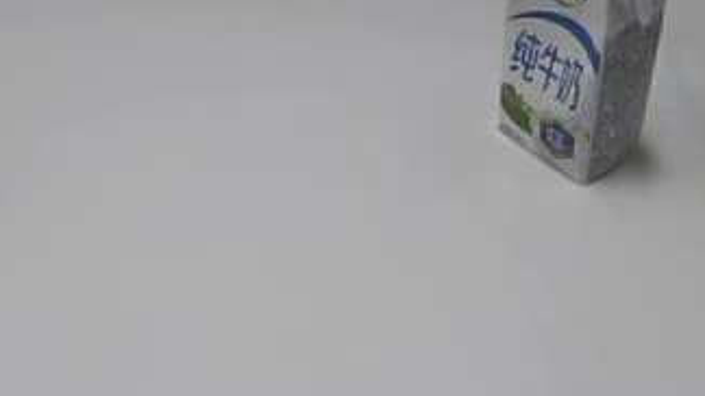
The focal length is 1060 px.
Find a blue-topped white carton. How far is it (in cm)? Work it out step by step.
Location: (586, 14)
Opposite edges: (505, 37), (654, 59)
Size in the image = √((654 - 505)² + (59 - 37)²) = 151 px
True size ≈ 6.9 cm
Depth = focal length × true size / size in the image = 1060 × 6.9 / 151 = 48.4 cm
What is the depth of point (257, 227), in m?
0.511
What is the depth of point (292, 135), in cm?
55.7
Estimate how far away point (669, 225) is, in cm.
49.5
